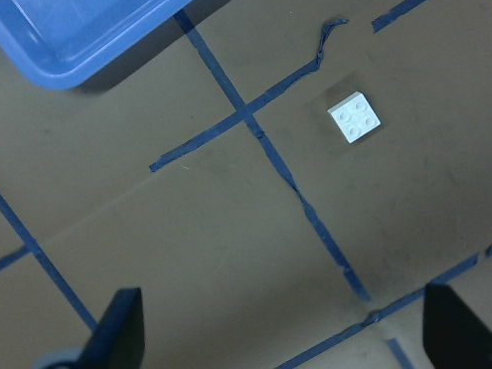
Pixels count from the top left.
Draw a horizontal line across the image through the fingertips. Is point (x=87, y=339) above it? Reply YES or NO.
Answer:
NO
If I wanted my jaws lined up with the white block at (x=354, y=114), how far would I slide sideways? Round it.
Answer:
8 cm right
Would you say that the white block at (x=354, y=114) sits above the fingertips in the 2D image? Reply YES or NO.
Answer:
YES
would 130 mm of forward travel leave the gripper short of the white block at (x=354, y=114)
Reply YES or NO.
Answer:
YES
